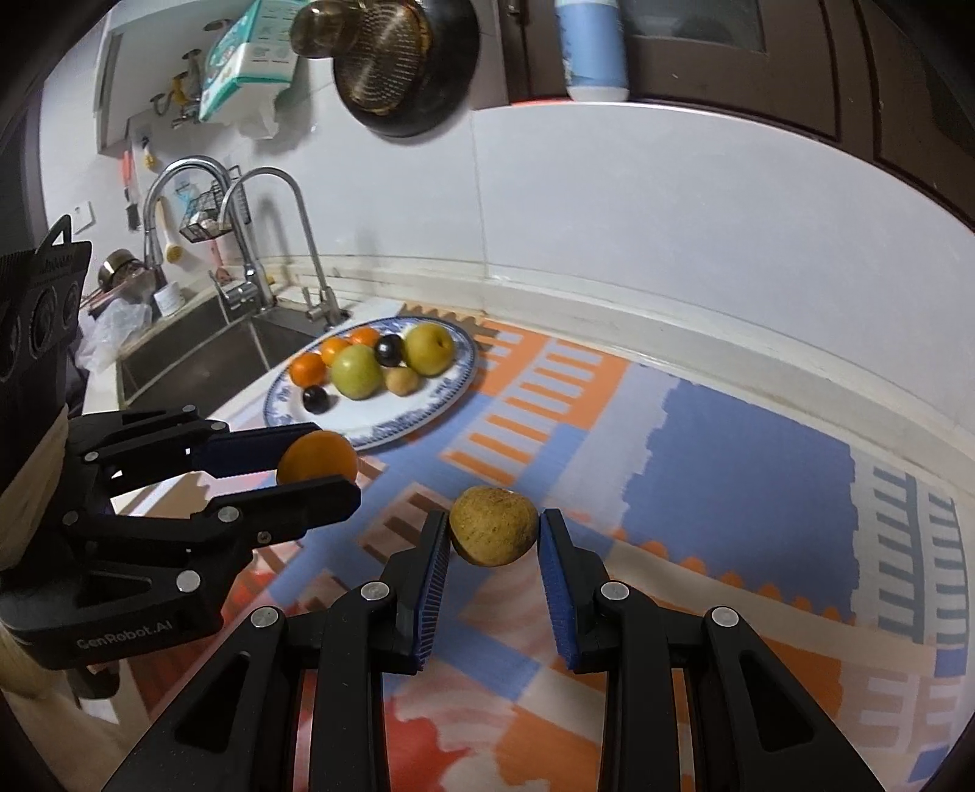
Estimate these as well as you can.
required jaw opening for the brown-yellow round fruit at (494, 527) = 0.03 m
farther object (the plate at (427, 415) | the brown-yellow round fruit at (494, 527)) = the plate
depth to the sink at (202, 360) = 0.51 m
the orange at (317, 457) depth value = 0.12 m
